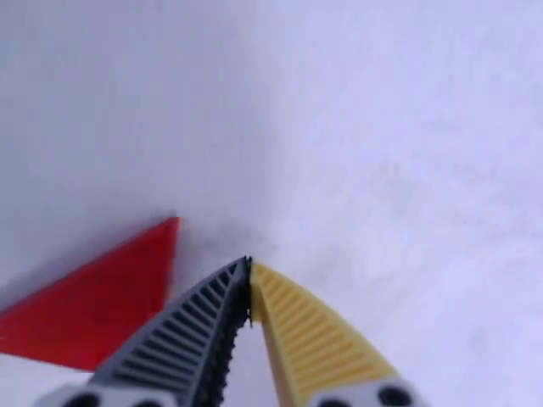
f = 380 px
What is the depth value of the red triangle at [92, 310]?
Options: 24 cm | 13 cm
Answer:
13 cm
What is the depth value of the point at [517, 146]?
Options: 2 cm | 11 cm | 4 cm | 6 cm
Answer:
11 cm
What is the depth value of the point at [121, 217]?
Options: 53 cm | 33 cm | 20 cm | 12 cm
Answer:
12 cm
